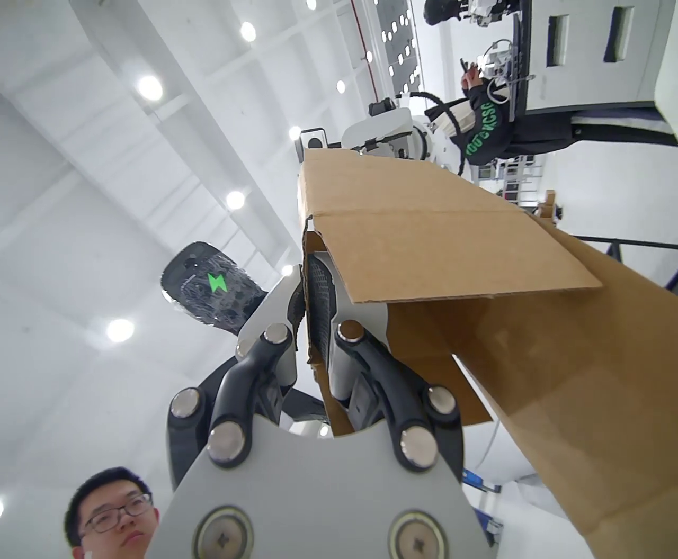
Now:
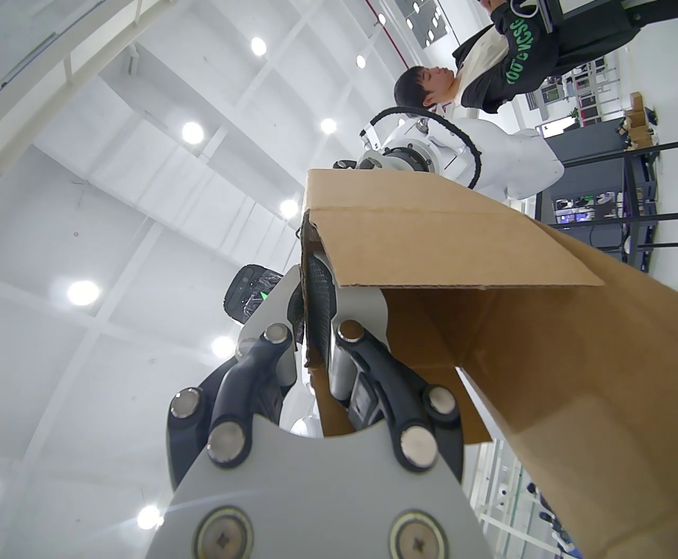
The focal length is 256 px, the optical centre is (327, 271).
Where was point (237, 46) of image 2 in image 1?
[225, 23]
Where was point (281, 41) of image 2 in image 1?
[272, 37]
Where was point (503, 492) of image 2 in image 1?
hidden
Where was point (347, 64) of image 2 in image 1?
[327, 83]
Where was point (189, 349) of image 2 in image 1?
[75, 326]
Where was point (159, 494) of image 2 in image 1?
[7, 488]
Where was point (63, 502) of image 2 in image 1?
out of view
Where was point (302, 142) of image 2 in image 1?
[266, 139]
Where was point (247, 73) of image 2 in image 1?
[228, 53]
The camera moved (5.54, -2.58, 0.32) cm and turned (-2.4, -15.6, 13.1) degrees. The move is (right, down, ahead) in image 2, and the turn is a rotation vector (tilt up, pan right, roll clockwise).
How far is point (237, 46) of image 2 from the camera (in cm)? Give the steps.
Match in image 1: (225, 23)
Lens distortion: too large to triangulate
Estimated depth ~ 324.5 cm
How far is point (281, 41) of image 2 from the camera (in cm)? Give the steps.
Match in image 1: (272, 37)
Lens distortion: too large to triangulate
Estimated depth ~ 364.7 cm
